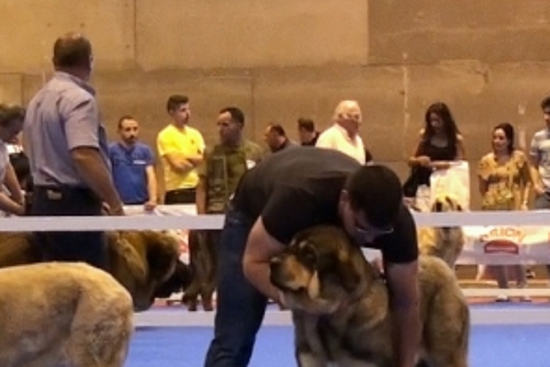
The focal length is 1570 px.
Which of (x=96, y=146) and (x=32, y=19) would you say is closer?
(x=96, y=146)

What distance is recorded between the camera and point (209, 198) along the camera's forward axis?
11.6 m

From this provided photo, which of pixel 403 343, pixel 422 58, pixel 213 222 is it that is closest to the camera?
pixel 403 343

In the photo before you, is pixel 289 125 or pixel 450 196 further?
pixel 289 125

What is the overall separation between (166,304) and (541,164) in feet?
10.7

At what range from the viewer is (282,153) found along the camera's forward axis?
5.05m

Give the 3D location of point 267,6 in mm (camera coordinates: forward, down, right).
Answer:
(14870, -1666, -69)

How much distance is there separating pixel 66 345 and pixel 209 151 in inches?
244

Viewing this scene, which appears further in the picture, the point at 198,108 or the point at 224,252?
the point at 198,108

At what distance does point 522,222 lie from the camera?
6.41 meters

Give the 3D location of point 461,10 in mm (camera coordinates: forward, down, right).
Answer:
(14589, -1608, 1729)

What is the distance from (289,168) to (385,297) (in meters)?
0.50

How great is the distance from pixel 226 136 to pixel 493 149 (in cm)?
306

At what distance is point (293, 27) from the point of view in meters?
14.8

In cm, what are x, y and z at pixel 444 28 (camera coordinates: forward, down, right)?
(1462, -144, 158)

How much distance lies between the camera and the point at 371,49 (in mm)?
14747

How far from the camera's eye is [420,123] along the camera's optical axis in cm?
1467

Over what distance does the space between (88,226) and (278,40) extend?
27.9 feet

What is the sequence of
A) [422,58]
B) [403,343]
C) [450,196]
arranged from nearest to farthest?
[403,343] < [450,196] < [422,58]

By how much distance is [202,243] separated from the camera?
1071 centimetres

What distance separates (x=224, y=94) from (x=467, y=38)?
234cm

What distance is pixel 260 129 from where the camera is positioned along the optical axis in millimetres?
14894

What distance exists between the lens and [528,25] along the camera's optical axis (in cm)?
1452
